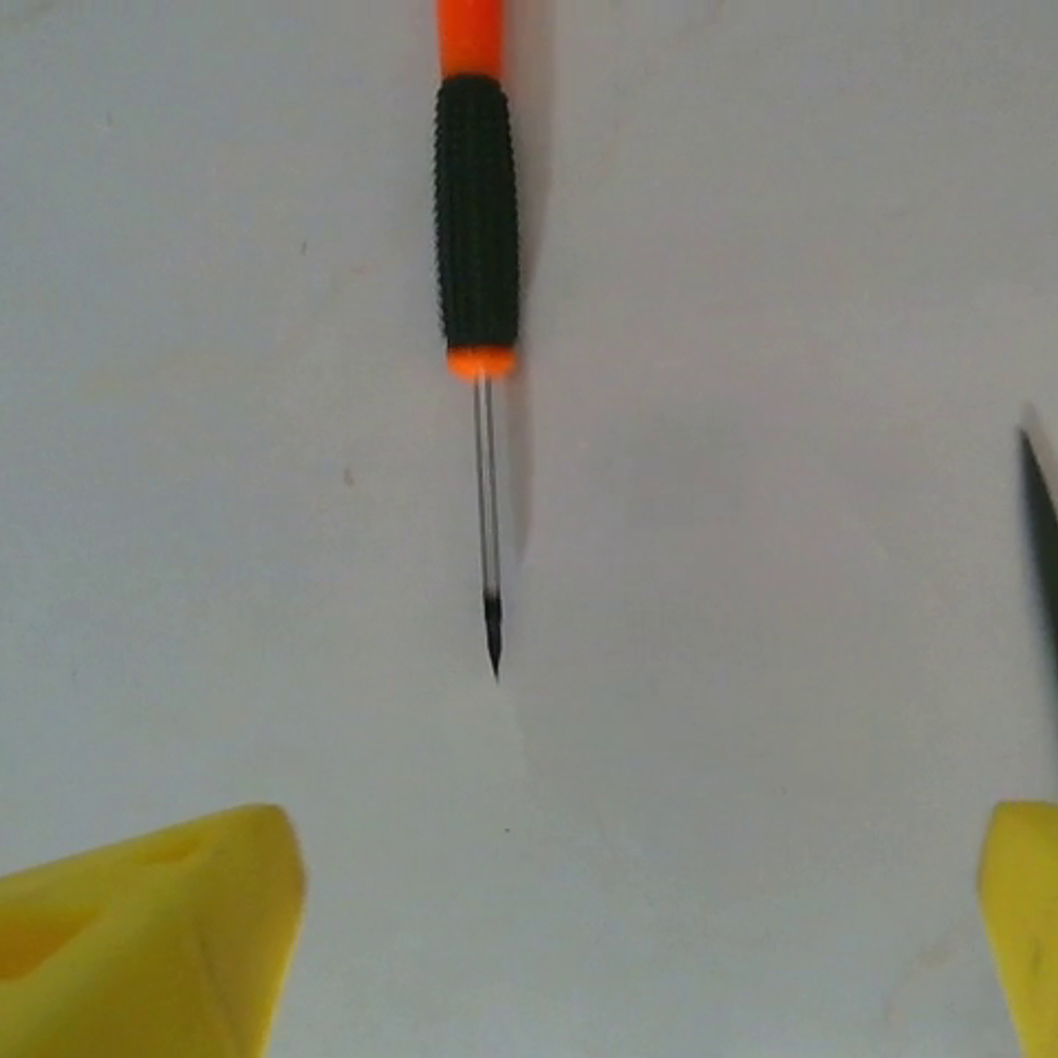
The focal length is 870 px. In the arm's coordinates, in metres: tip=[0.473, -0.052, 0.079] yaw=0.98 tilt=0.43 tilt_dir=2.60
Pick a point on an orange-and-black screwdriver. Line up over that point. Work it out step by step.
Orange-and-black screwdriver: pixel (479, 230)
Spot straight below the gripper: (646, 722)
Error right in the image ≈ -0.024 m
Error up in the image ≈ 0.081 m
Image right, in the arm's axes = (cos(yaw), sin(yaw)) = (cos(0.98), sin(0.98)) = (0.557, 0.830)
Image up, in the arm's axes = (-sin(yaw), cos(yaw)) = (-0.830, 0.557)
Move = error right × image right + error up × image up = -0.024 × (0.557, 0.830) + 0.081 × (-0.830, 0.557) = (-0.081, 0.025) m
New position = tip + move = (0.473, -0.052) + (-0.081, 0.025) = (0.392, -0.027) m
Distance to move = √((-0.081)² + 0.025²) = 0.085 m
Lined up before the move (within 0.02 m)? 0.085 ≥ 0.02, so no
